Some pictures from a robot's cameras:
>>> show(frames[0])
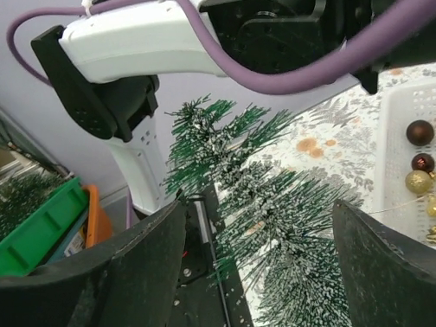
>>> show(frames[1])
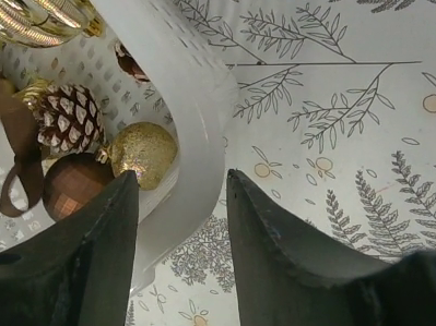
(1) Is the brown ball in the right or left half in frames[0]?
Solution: right
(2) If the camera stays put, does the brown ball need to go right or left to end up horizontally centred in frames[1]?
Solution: right
